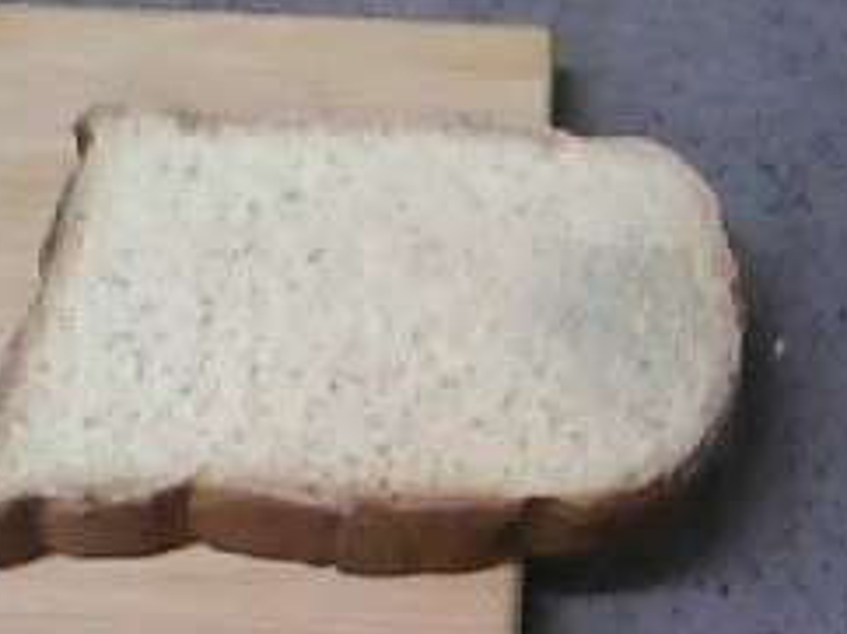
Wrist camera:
Input: For a 0.06 m opening, is the bread near column 379, row 352 narrow enough? Answer yes or no.
Output: no
Input: I'd like the distance from the camera to the bread near column 379, row 352. Use meters. No need to be exact.
Output: 0.32 m or so.
